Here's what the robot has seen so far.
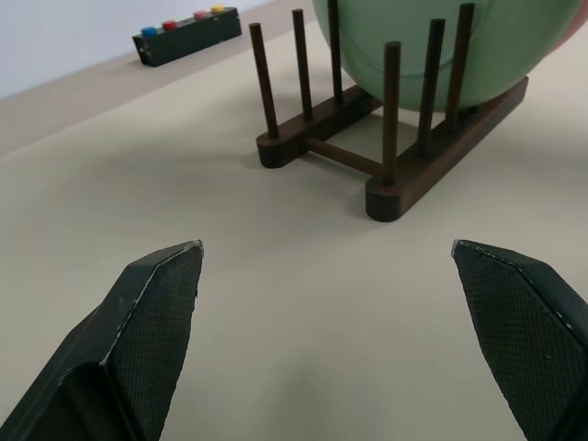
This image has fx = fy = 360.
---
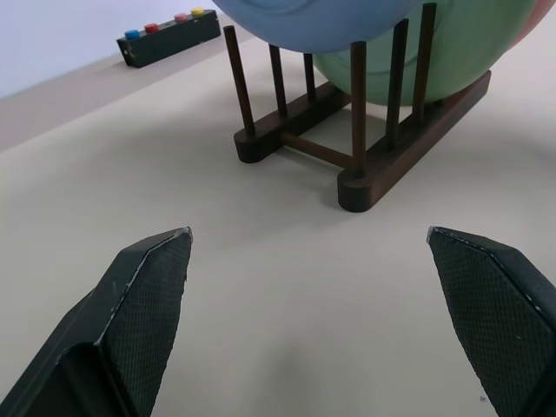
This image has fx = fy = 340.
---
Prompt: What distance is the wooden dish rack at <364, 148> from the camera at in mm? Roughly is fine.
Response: Approximately 209mm

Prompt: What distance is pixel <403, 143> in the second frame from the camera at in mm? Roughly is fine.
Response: Approximately 242mm

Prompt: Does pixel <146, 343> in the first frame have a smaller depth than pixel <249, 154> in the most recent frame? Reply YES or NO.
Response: YES

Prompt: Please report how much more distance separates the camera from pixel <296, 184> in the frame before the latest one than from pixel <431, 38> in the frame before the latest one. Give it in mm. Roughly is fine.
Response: Approximately 62mm

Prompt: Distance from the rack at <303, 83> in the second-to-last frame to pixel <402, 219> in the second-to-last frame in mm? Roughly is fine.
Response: Approximately 136mm

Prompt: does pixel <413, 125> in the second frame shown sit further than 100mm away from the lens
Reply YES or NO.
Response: YES

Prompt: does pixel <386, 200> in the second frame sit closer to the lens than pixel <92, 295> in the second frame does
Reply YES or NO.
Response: NO

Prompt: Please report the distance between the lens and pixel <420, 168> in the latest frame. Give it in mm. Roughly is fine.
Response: Approximately 245mm

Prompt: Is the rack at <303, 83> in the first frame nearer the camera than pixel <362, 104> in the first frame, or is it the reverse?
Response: The rack at <303, 83> in the first frame

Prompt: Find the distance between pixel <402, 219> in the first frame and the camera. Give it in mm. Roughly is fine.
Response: Approximately 218mm

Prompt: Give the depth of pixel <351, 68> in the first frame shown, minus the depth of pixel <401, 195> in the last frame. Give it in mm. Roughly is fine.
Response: 63mm

